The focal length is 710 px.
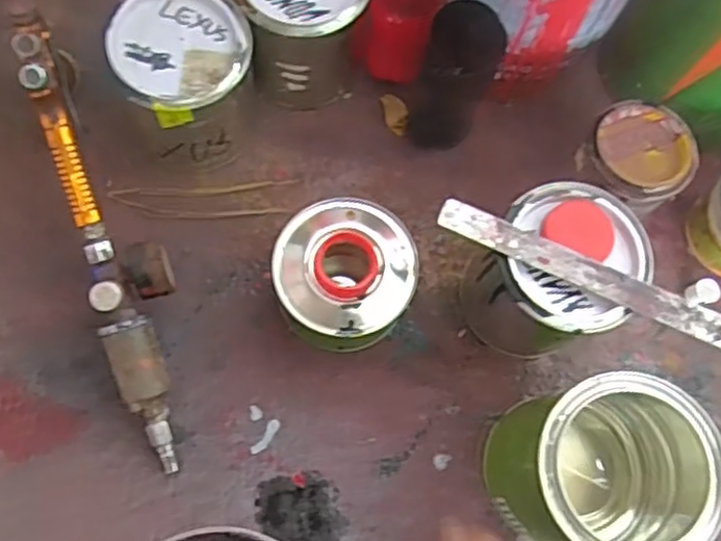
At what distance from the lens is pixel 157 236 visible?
55.6cm

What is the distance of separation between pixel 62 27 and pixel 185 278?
0.252 meters

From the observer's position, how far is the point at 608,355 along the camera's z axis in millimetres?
562

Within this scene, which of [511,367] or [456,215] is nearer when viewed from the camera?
[456,215]

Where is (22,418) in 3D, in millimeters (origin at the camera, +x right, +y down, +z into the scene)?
(-247, 108, 510)

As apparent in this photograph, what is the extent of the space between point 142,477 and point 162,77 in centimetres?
28.4

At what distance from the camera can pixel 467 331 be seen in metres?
0.555

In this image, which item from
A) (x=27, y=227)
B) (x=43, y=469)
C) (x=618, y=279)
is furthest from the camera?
(x=27, y=227)

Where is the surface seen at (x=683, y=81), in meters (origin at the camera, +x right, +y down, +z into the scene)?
(0.248, -0.145, 0.549)

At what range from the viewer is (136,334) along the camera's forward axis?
48.9cm

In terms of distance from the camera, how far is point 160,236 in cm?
55.7

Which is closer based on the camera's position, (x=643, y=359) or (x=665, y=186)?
(x=665, y=186)

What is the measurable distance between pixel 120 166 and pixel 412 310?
0.881 ft

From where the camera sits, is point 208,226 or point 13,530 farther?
point 208,226

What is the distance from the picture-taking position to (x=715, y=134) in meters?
0.589

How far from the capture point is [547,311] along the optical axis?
446mm

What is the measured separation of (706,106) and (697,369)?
0.207 m

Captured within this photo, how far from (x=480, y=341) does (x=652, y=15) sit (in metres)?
0.288

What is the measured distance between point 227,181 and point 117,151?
0.098 m

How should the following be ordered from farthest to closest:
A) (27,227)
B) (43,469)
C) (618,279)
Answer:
(27,227) > (43,469) > (618,279)

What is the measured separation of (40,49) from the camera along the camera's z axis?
47.5 centimetres

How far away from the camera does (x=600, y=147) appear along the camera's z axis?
497mm

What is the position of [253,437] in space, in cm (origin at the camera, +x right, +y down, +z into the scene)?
(-7.9, 12.4, 52.1)
